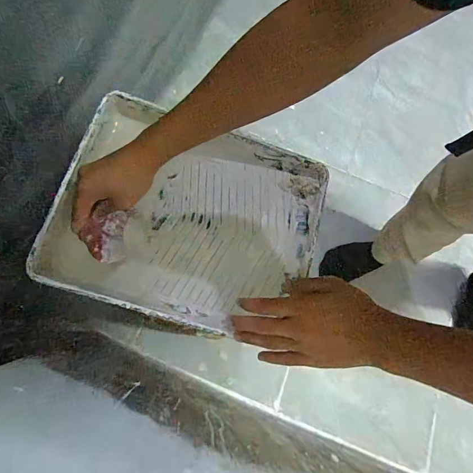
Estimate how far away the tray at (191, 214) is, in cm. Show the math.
Edge pixels: (61, 181), (310, 267)
Real size ~ 36.8 cm
Size in the image = sqrt((310 - 61)**2 + (267 - 181)**2) = 263 px
Focal length ~ 340 px
Depth = focal length * real size / size in the image = 340 * 36.8 / 263 = 47.6 cm
